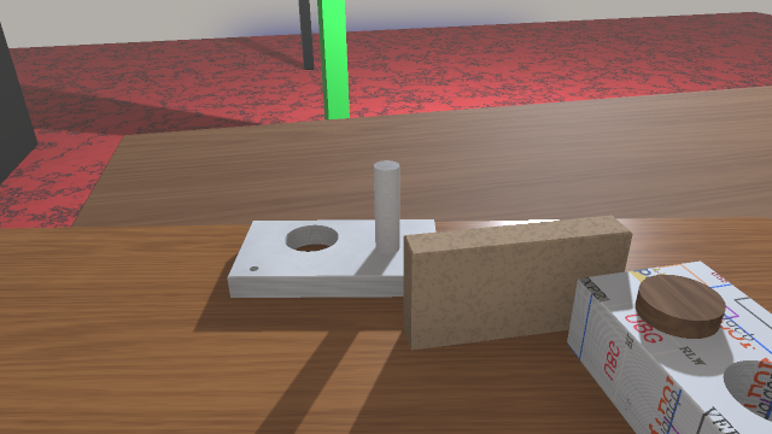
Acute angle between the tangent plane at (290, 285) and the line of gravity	0 deg
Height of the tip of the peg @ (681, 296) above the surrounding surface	0.009 m
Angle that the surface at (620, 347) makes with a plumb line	0 deg
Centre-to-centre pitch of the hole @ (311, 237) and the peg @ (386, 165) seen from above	0.049 m
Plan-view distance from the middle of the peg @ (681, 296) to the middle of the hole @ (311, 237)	0.205 m
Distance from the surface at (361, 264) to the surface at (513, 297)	0.092 m
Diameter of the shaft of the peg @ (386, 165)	0.015 m
